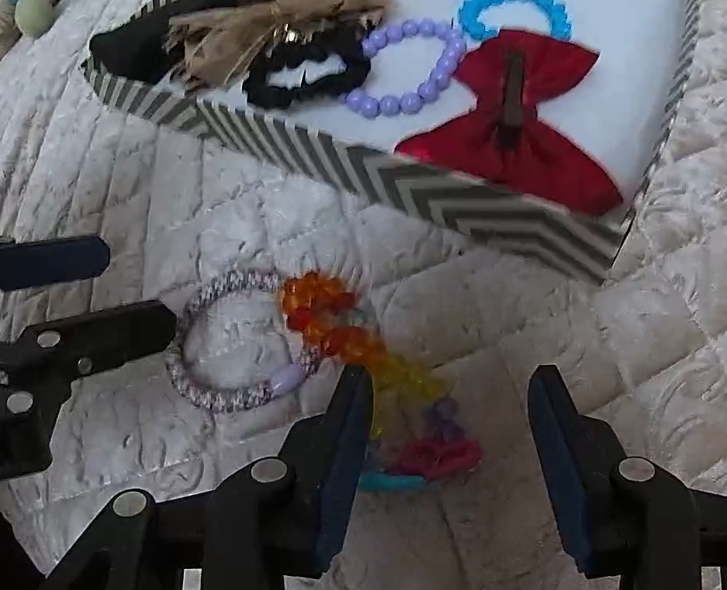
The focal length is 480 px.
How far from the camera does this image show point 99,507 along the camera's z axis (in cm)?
15.2

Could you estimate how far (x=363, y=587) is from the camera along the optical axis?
12.0 cm

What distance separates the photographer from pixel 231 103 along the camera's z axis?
0.236 metres

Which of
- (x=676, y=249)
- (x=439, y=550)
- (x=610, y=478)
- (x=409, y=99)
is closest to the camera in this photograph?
(x=610, y=478)

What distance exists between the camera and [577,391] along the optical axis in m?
0.132

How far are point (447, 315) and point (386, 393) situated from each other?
0.111 ft

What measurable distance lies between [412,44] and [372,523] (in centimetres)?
21.7

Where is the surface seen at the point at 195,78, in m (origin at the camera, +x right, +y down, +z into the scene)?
(-0.101, -0.120, 0.243)

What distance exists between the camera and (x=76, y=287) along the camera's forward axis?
0.204 m

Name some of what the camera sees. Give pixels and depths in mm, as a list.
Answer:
- striped box tray [423, 204]: 160 mm
- red bow [515, 118]: 158 mm

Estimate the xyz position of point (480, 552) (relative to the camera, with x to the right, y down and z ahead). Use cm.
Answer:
(3.0, 7.3, 11.7)

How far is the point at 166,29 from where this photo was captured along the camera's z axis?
248 millimetres

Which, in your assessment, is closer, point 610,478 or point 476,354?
point 610,478

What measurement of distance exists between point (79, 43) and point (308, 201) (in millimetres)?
378

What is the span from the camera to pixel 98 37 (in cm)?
24.0

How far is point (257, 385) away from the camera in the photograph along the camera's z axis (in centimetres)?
15.1

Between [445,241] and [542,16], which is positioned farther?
[542,16]

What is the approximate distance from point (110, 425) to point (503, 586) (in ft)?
0.490
